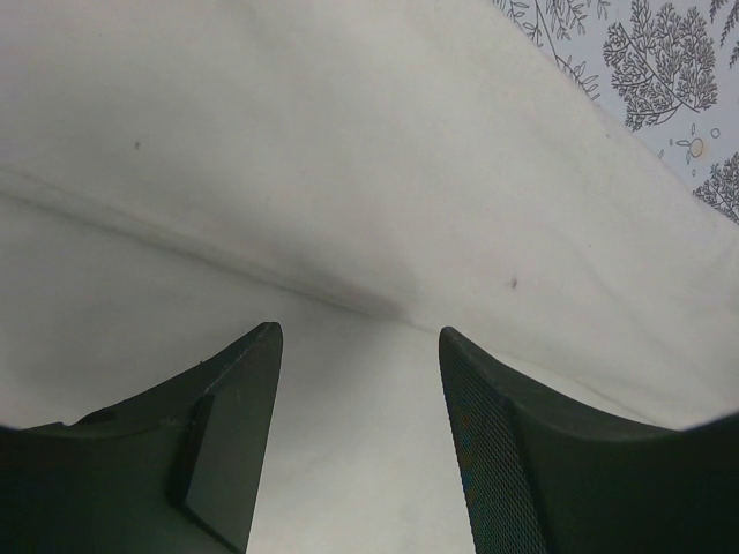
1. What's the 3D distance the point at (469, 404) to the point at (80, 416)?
0.123 m
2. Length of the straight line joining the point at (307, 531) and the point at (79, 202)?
0.150 m
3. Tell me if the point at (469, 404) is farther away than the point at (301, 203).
no
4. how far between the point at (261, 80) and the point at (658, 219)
0.195 m
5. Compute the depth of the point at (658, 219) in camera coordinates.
0.218 m
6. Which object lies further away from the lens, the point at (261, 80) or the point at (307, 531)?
the point at (307, 531)
